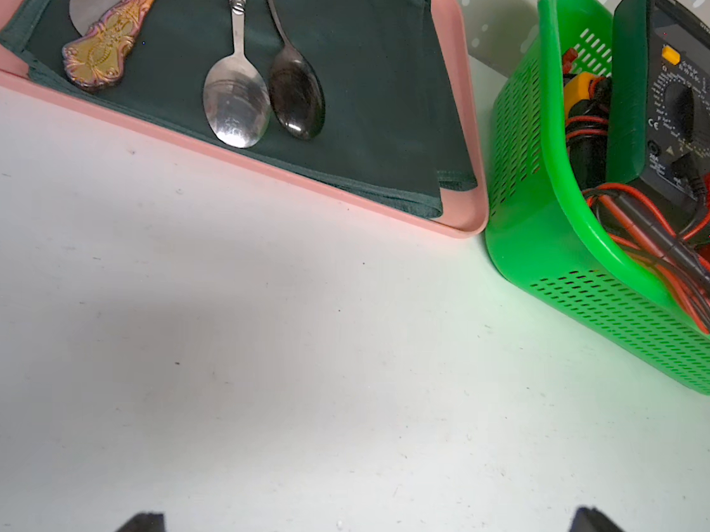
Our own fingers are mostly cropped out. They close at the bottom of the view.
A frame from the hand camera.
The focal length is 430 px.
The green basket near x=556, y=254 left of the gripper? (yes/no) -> no
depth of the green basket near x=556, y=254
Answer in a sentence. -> Along the camera's viewing axis, the green basket near x=556, y=254 is 11.1 inches out.
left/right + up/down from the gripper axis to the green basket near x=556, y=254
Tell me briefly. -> Go 4.9 inches to the right and 0.8 inches down.
